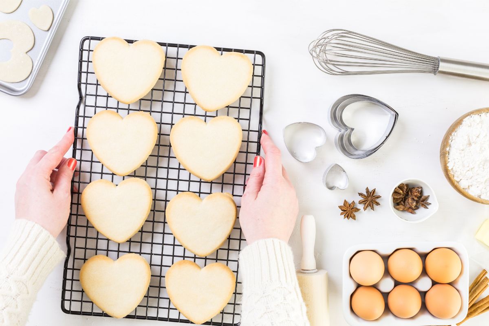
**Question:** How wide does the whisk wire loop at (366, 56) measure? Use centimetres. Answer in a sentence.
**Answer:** Width-wise, the whisk wire loop at (366, 56) comes in at 5.3 cm.

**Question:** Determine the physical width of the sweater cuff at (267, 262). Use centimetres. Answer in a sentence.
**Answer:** From the image, the width of the sweater cuff at (267, 262) is estimated at 6.5 cm.

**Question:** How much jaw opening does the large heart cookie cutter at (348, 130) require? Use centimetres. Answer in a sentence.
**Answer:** Width-wise, the large heart cookie cutter at (348, 130) comes in at 8.4 cm.

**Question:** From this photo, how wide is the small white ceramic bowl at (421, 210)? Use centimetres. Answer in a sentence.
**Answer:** The real width of the small white ceramic bowl at (421, 210) is roughly 5.9 cm.

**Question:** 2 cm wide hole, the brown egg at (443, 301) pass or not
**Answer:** no

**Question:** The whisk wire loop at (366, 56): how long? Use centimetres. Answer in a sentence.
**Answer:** In real life, the whisk wire loop at (366, 56) is about 18.1 cm long.

